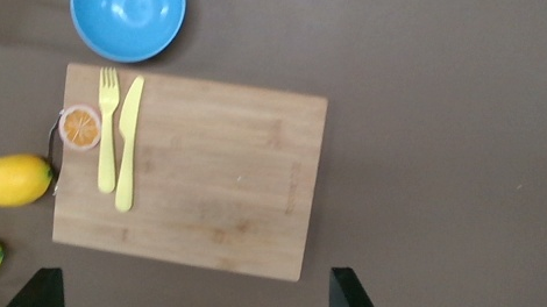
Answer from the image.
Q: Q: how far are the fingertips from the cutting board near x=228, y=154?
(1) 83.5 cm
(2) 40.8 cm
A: 2
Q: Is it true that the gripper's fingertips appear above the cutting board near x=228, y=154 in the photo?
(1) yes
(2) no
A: 2
